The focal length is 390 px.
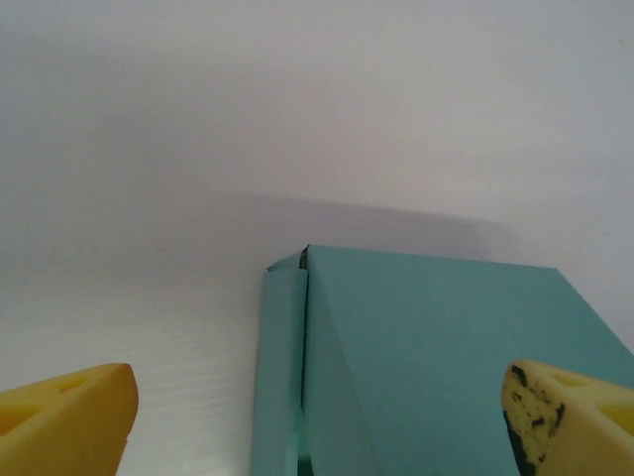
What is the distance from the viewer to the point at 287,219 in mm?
187

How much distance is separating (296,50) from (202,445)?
0.19m

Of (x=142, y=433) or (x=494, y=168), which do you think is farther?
(x=494, y=168)

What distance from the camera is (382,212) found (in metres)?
0.21

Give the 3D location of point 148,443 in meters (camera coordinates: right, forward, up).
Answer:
(-0.066, 0.154, -0.082)

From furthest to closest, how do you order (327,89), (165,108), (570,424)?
(327,89)
(165,108)
(570,424)

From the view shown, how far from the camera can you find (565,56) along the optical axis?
0.937ft

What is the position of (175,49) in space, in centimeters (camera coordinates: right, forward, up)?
(-6.2, 17.4, 8.5)

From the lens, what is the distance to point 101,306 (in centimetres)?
15.3

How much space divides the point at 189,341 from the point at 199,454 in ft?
0.15

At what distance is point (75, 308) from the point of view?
14.9 cm

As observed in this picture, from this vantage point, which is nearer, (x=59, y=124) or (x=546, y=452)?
(x=546, y=452)

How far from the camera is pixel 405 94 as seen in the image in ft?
0.73

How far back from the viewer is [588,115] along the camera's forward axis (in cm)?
29.0

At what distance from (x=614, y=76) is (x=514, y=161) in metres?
0.14

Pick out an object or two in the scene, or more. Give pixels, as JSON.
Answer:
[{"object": "paper box", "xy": [436, 347]}]

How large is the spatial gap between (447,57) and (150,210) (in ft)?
0.65

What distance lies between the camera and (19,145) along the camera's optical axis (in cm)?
14.7
